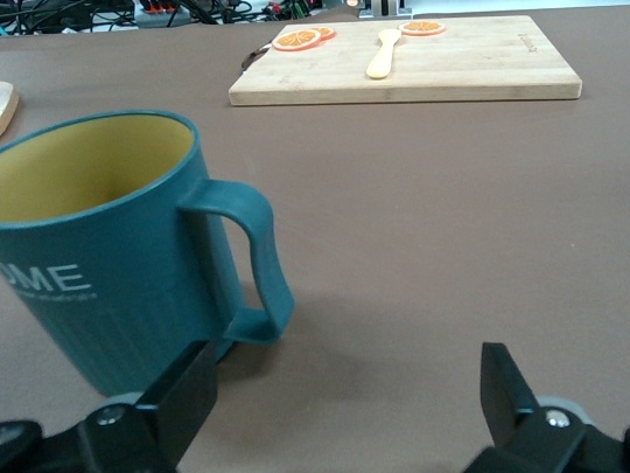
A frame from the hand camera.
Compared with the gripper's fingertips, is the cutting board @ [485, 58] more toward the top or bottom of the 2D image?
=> Top.
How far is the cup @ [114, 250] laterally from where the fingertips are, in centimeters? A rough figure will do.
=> Left by 7 centimeters.
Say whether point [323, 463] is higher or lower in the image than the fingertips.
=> Lower.
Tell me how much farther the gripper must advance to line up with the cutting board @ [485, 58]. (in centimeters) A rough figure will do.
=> ~32 centimeters.
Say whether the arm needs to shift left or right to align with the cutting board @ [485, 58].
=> Right.
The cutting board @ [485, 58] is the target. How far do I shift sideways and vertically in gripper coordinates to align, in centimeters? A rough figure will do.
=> Right by 12 centimeters and up by 18 centimeters.
